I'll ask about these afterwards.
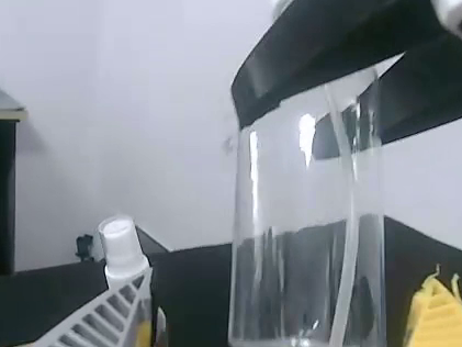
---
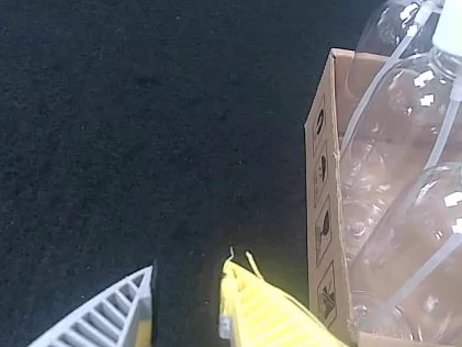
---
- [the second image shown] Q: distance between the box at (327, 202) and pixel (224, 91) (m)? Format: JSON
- {"value_m": 0.12}
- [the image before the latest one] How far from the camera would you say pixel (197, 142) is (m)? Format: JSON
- {"value_m": 1.25}
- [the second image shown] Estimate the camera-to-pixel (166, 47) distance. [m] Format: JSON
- {"value_m": 0.33}
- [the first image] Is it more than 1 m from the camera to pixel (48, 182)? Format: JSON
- {"value": true}
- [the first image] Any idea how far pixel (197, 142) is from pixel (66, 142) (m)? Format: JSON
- {"value_m": 0.61}
